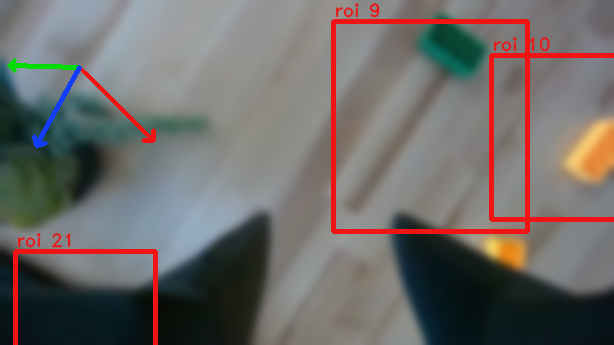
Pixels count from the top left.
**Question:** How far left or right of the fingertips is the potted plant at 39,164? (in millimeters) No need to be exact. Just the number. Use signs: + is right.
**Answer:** -220

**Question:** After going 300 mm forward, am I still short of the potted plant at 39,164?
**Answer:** No

